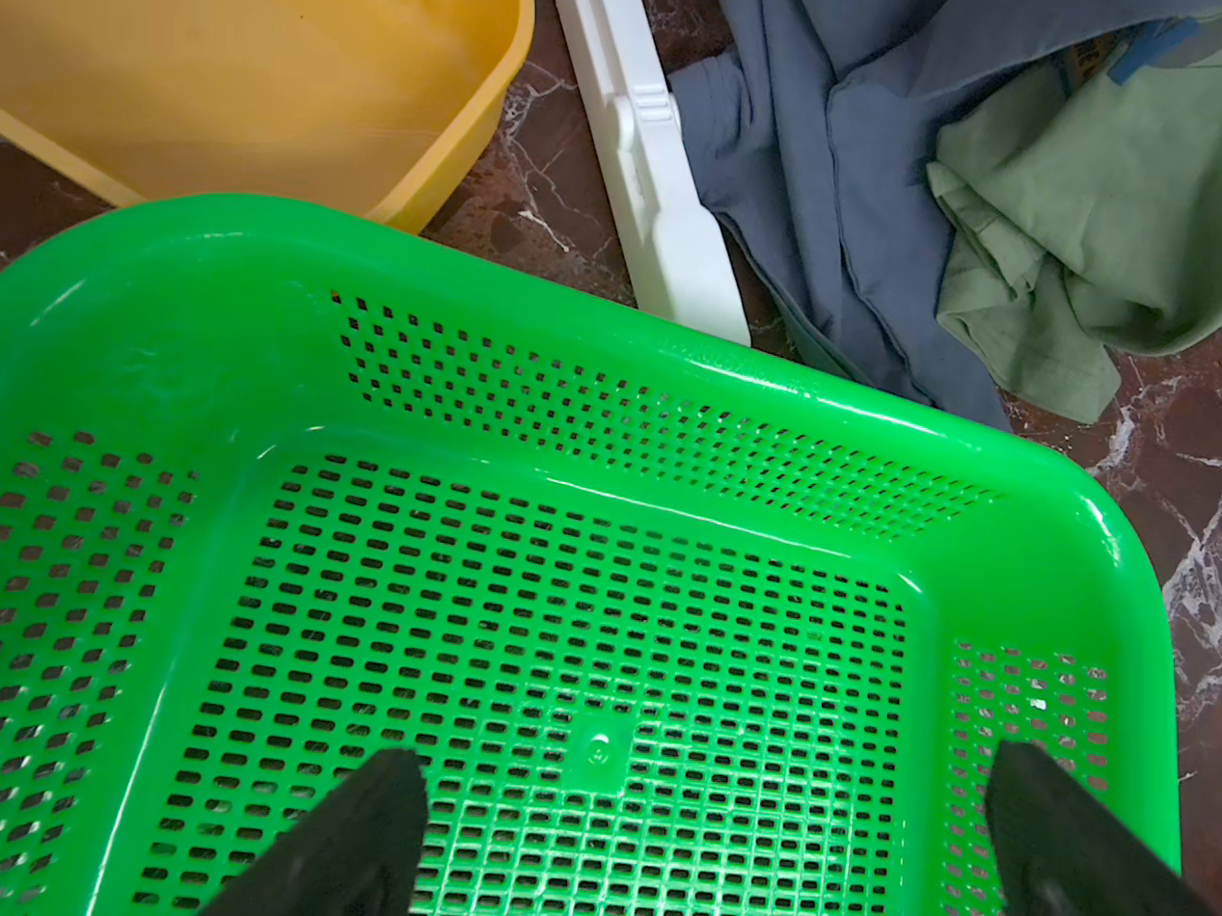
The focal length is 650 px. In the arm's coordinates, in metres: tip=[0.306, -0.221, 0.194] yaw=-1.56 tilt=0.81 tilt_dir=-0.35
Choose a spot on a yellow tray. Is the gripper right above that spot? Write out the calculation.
Yellow tray: pixel (197, 13)
Where the gripper would land: (549, 674)
Error right in the image ≈ -0.156 m
Error up in the image ≈ 0.244 m
Image right, in the arm's axes = (cos(yaw), sin(yaw)) = (cos(-1.56), sin(-1.56)) = (0.011, -1.000)
Image up, in the arm's axes = (-sin(yaw), cos(yaw)) = (1.000, 0.011)
Move = error right * image right + error up * image up = -0.156 * (0.011, -1.000) + 0.244 * (1.000, 0.011) = (0.242, 0.159) m
Target = tip + move = (0.306, -0.221) + (0.242, 0.159) = (0.548, -0.062) m
Distance to move = sqrt(0.242^2 + 0.159^2) = 0.290 m
Lined up (within 0.02 m)? 0.290 >= 0.02, so no
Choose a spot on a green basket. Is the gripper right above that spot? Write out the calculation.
Green basket: pixel (293, 495)
Where the gripper would land: (549, 674)
Error right in the image ≈ -0.096 m
Error up in the image ≈ 0.062 m
Image right, in the arm's axes = (cos(yaw), sin(yaw)) = (cos(-1.56), sin(-1.56)) = (0.011, -1.000)
Image up, in the arm's axes = (-sin(yaw), cos(yaw)) = (1.000, 0.011)
Move = error right * image right + error up * image up = -0.096 * (0.011, -1.000) + 0.062 * (1.000, 0.011) = (0.061, 0.097) m
Target = tip + move = (0.306, -0.221) + (0.061, 0.097) = (0.367, -0.124) m
Distance to move = sqrt(0.061^2 + 0.097^2) = 0.115 m
Lined up (within 0.02 m)? 0.115 >= 0.02, so no
